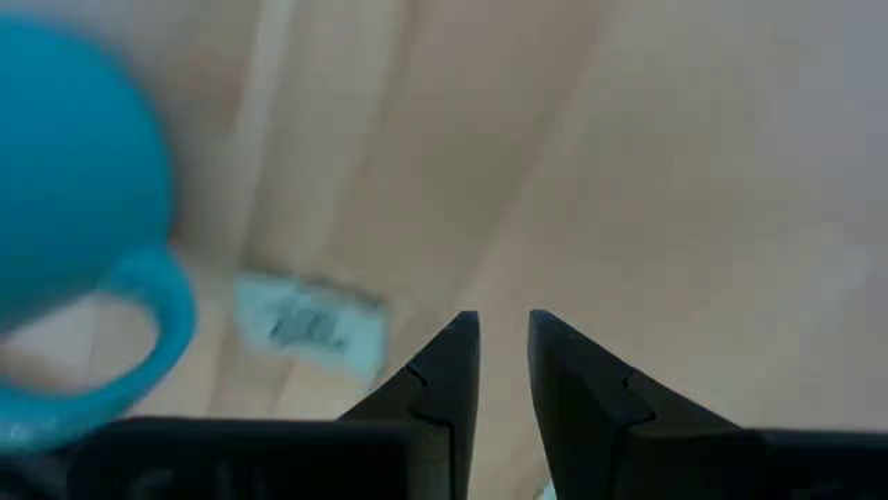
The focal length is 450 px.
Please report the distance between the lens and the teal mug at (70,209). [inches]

4.9 inches

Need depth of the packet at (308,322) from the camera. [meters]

0.164 meters

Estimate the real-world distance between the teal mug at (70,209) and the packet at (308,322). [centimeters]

7.7 centimeters

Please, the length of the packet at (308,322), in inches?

2.4 inches

